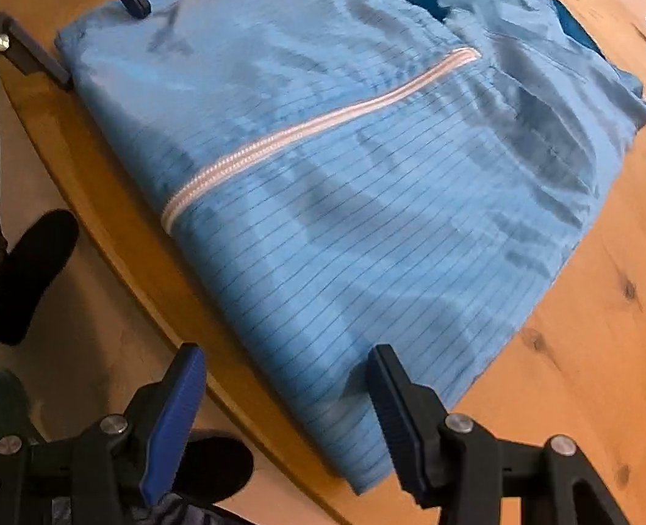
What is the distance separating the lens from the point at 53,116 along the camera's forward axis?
170 millimetres

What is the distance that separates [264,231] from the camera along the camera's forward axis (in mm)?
131

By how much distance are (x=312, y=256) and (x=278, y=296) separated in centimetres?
2.0

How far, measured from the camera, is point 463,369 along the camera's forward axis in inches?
5.23

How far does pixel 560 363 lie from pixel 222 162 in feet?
0.759

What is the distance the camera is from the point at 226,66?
16.2 cm

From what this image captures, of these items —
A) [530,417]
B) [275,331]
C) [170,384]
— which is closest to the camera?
[170,384]

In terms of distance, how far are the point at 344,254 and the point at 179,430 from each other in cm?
8.5

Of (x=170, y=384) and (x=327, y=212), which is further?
(x=327, y=212)

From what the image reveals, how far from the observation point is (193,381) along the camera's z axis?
0.096 metres

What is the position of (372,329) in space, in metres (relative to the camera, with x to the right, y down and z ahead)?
(0.018, 0.024, 0.130)

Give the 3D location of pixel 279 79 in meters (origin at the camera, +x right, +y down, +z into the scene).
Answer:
(-0.019, -0.086, 0.159)

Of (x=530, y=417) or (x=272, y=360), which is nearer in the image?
(x=272, y=360)

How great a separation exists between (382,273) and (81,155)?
0.167m

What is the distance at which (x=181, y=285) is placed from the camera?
6.17 inches

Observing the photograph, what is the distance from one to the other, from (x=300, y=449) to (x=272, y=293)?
0.074 m

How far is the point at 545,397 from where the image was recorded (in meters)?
0.191

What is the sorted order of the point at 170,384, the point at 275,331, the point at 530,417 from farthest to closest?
the point at 530,417 → the point at 275,331 → the point at 170,384

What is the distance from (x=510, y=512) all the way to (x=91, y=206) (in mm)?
286

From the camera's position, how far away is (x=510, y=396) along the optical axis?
0.186 metres

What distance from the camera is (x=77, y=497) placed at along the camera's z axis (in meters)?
0.044

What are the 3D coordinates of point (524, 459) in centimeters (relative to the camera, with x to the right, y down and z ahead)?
(4.7, 4.4, 6.7)

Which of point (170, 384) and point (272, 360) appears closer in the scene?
point (170, 384)
